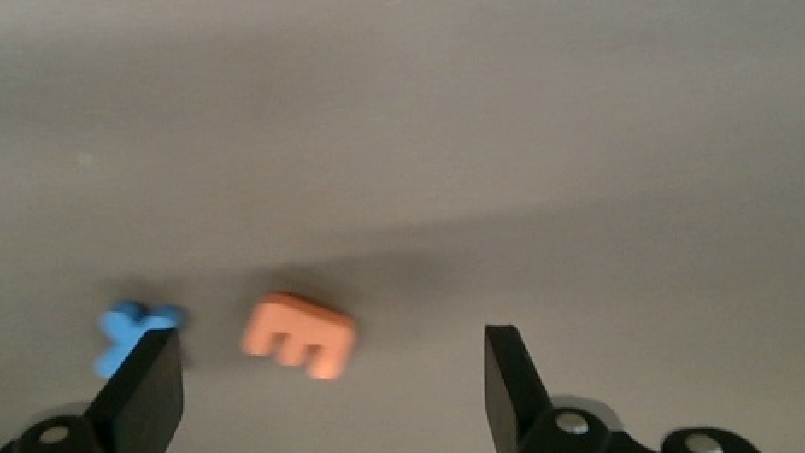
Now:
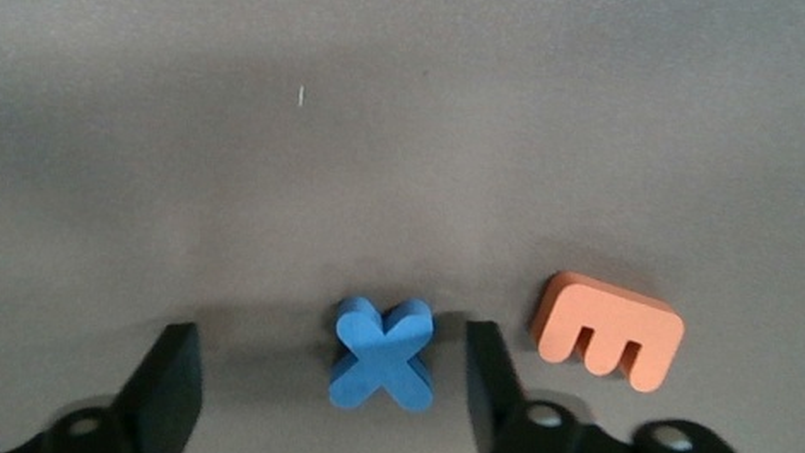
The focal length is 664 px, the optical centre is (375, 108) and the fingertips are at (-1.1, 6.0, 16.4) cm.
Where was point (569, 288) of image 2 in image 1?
[275, 304]
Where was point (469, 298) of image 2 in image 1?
[201, 306]
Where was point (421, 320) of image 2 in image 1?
[164, 320]
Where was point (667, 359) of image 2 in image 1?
[339, 358]
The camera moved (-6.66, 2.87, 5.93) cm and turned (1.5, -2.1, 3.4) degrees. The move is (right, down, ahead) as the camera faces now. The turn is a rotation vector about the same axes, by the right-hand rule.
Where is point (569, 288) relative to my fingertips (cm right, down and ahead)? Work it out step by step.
Match in image 1: (275, 304)
Lens distortion: small
With the camera's turn undone = (275, 304) rotated by (-1.5, 2.1, -3.4) degrees = (311, 327)
Parallax in x = 311 - 569 = -258 px
Pixels from centre = 311 - 375 = -64 px
Depth = (focal length × move right - pixels from centre × move ahead) / parallax = (664 × (-6.66) - (-64) × 5.93) / (-258) = (-4422.24 - (-379.52)) / (-258) = -4042.72 / (-258) = 15.7 cm
Right of the camera = (x - centre x) × depth / focal length = (569 - 375) × 15.7 / 664 = 4.6 cm
Down from the camera = (y - centre y) × depth / focal length = (288 - 108) × 15.7 / 664 = 4.3 cm
From the fingertips = (right, down, depth) - fingertips = (4.6, 4.3, 15.7) - (-1.1, 6.0, 16.4) = (5.7, -1.7, -0.7) cm
Is that point where the fingertips would close? no
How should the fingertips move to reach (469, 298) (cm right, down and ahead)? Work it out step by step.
Match in image 1: (201, 306)
Lens distortion: small
With the camera's turn undone = (201, 306) rotated by (-1.5, 2.1, -3.4) degrees = (238, 333)
Parallax in x = 238 - 469 = -231 px
Pixels from centre = 238 - 375 = -137 px
Depth = (focal length × move right - pixels from centre × move ahead) / parallax = (664 × (-6.66) - (-137) × 5.93) / (-231) = (-4422.24 - (-812.41)) / (-231) = -3609.83 / (-231) = 15.6 cm
Right of the camera = (x - centre x) × depth / focal length = (469 - 375) × 15.6 / 664 = 2.2 cm
Down from the camera = (y - centre y) × depth / focal length = (298 - 108) × 15.6 / 664 = 4.5 cm
From the fingertips = (right, down, depth) - fingertips = (2.2, 4.5, 15.6) - (-1.1, 6.0, 16.4) = (3.3, -1.5, -0.8) cm
Is that point where the fingertips would close? maybe
